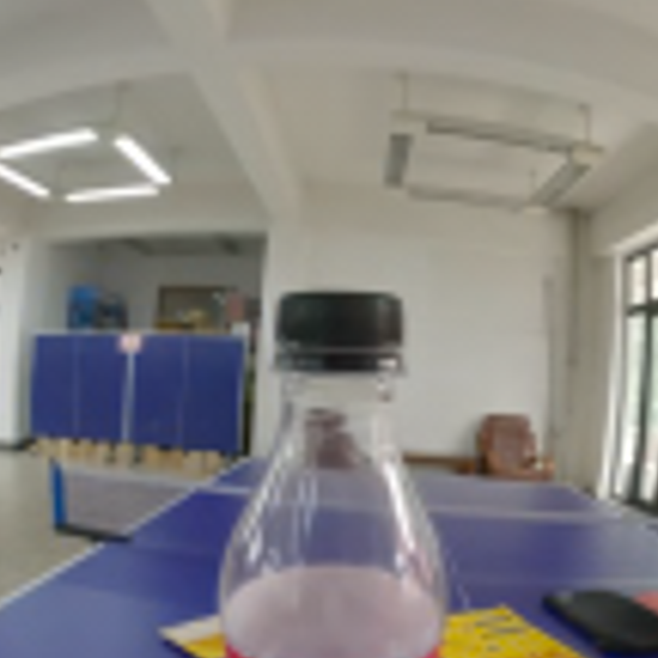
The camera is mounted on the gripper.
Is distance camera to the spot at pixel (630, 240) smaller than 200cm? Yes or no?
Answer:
no
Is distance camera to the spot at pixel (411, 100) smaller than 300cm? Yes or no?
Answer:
no
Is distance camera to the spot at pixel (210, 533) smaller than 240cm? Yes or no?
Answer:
yes
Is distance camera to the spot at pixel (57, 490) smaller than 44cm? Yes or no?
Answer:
no
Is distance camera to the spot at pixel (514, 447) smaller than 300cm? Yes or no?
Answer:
no
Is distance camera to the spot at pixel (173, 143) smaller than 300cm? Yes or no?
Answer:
no
